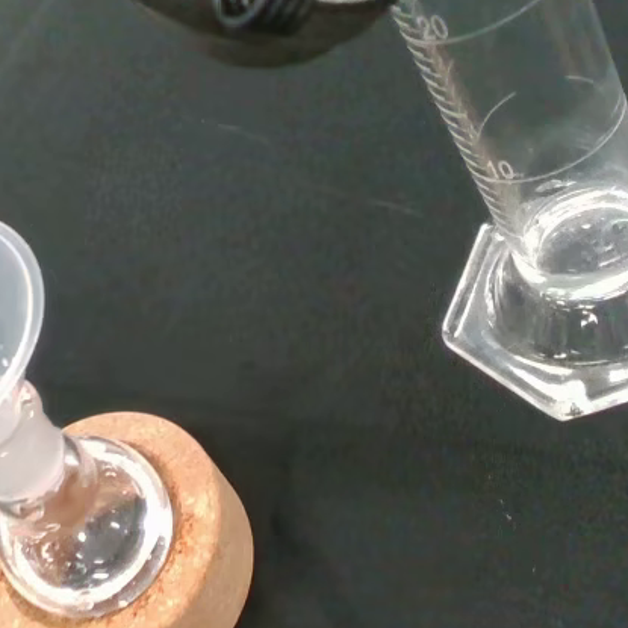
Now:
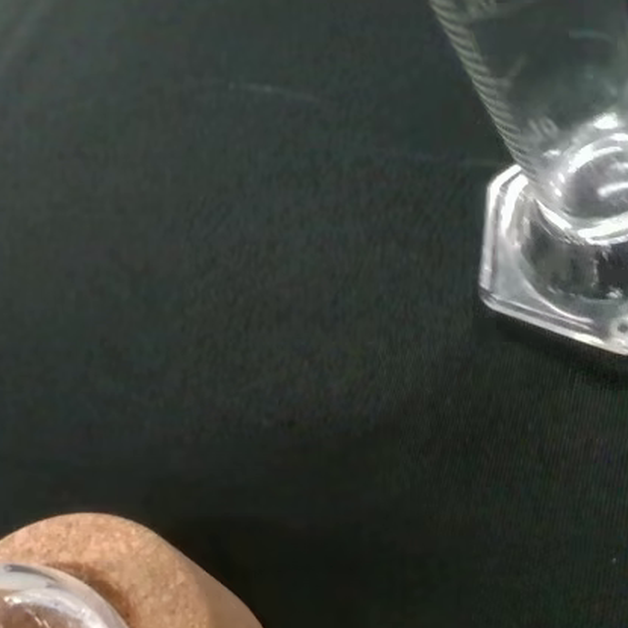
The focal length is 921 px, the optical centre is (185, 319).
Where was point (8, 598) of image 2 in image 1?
[94, 454]
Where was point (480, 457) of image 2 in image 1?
[370, 390]
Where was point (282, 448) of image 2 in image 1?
[243, 381]
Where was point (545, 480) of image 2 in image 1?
[407, 403]
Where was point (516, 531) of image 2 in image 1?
[389, 432]
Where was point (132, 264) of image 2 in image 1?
[128, 248]
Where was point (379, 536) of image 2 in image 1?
[306, 435]
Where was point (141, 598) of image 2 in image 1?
[168, 459]
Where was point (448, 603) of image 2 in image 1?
[347, 472]
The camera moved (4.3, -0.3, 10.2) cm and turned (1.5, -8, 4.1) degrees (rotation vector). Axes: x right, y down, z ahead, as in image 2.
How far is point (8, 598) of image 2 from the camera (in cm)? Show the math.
In image 1: (94, 454)
Lens distortion: small
With the camera's turn undone = (94, 454) rotated by (-1.5, 8, -4.1) degrees = (233, 480)
Disparity in x = 233 - 8 = 225 px
Pixels from centre = 233 - 185 = 48 px
Depth = (focal length * move right - pixels from centre * move ahead) / disparity = (921 * 4.3 - 48 * 10.2) / 225 = (3960.3 - 489.6) / 225 = 3470.7 / 225 = 15.4 cm
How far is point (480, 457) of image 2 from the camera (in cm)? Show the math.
In image 1: (370, 390)
Lens distortion: small
With the camera's turn undone = (370, 390) rotated by (-1.5, 8, -4.1) degrees = (515, 399)
Disparity in y = 399 - 457 = -58 px
Pixels from centre = 399 - 319 = 80 px
Depth = (focal length * move down - pixels from centre * move ahead) / disparity = (921 * (-0.3) - 80 * 10.2) / (-58) = (-276.3 - 816) / (-58) = -1092.3 / (-58) = 18.8 cm
